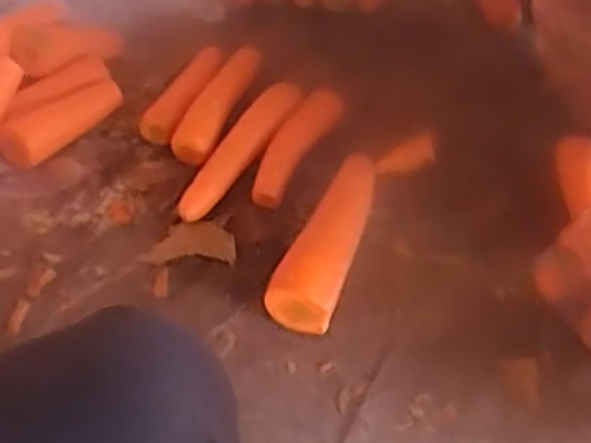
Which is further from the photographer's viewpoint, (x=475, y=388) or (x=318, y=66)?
(x=318, y=66)

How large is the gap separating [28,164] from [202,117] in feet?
0.566

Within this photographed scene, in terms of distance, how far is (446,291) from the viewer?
2.170 feet

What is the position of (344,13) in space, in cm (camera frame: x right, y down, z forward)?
(5.9, -25.1, 95.9)

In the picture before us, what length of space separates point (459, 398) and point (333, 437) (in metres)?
0.097

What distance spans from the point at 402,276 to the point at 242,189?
0.169m

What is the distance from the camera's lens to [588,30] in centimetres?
66.3

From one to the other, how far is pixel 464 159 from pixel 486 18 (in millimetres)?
289

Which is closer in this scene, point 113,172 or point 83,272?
point 83,272

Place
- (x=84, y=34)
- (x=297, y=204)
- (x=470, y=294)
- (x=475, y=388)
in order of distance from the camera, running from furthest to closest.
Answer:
(x=84, y=34), (x=297, y=204), (x=470, y=294), (x=475, y=388)

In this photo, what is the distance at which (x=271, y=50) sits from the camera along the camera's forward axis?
2.977ft

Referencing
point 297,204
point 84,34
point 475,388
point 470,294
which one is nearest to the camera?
point 475,388

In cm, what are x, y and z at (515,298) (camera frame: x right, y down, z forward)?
(17.9, 6.3, 65.4)

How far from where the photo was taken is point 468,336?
62.5 centimetres

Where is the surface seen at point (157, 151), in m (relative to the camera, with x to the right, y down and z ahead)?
(-0.138, -0.069, 0.795)

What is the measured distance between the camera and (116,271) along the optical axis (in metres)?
0.678

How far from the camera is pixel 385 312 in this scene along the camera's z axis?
64.7 centimetres

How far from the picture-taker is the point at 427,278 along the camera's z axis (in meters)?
0.672

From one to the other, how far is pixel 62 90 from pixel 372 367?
0.426 meters

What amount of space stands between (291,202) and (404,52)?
13.27 inches

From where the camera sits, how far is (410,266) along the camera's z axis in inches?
26.83

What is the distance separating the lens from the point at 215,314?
0.649 meters
